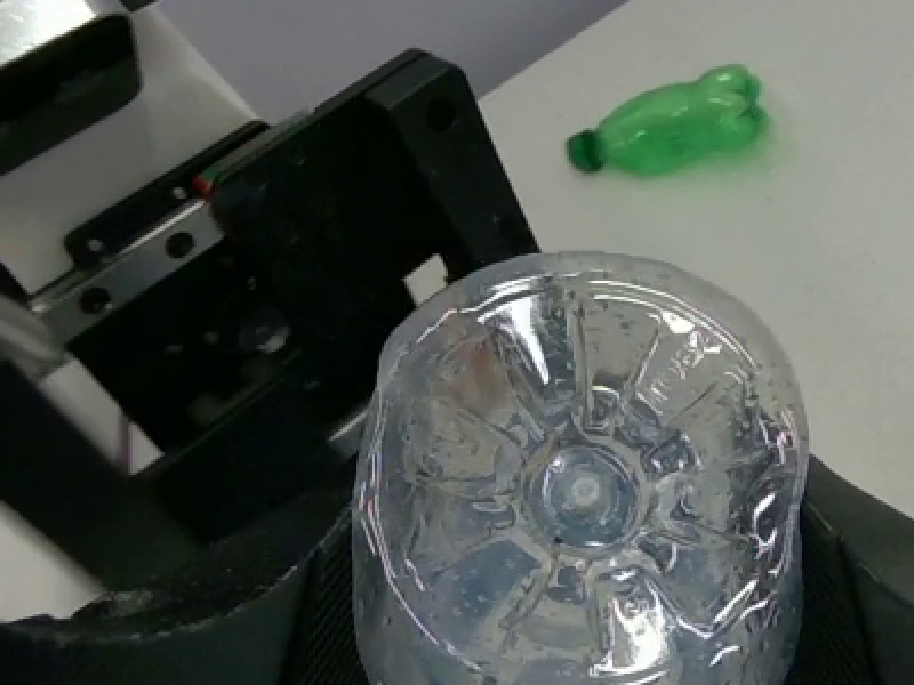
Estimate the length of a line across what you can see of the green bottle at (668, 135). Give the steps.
True size ≈ 5.9 cm
Opposite edges: (653, 89), (679, 165)
Apparent size = √((679 - 653)² + (165 - 89)²) = 80 px
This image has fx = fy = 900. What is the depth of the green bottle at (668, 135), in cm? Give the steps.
Depth = focal length · true size / apparent size = 900 · 5.9 / 80 = 66.4 cm
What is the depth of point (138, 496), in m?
0.178
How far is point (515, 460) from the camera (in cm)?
10.1
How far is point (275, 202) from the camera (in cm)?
19.6
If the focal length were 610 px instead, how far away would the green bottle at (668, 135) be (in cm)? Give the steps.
Depth = focal length · true size / apparent size = 610 · 5.9 / 80 = 45.0 cm
